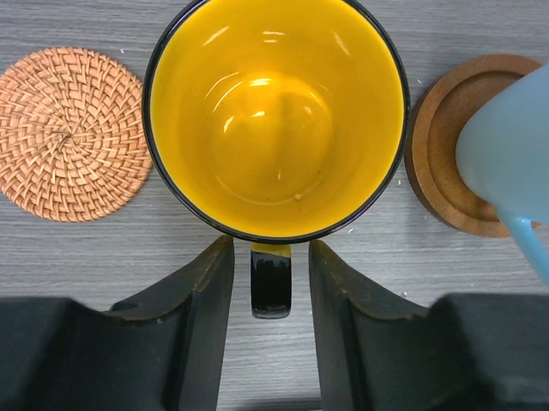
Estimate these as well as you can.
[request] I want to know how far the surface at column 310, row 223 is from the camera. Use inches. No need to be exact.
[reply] about 5 inches
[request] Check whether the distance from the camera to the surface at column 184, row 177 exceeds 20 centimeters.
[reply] no
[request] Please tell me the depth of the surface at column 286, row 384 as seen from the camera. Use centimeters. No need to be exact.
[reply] about 21 centimeters
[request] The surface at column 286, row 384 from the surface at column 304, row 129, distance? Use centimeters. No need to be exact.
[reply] about 16 centimeters
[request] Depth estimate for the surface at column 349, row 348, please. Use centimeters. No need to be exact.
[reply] about 7 centimeters
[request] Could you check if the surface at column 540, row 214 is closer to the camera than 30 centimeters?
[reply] yes
